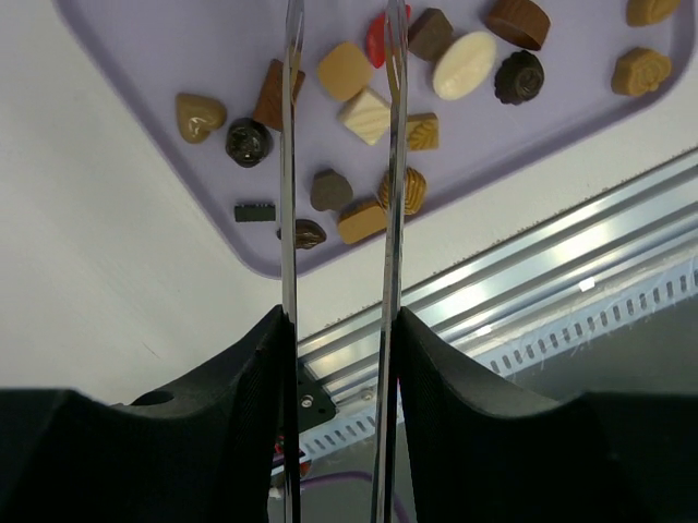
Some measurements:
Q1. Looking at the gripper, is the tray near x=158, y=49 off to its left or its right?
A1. Left, I think.

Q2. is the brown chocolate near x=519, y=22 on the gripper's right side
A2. yes

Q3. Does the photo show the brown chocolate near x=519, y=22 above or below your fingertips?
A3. In the photo, the brown chocolate near x=519, y=22 is above the fingertips.

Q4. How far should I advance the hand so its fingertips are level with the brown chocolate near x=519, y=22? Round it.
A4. Estimated 16 cm.

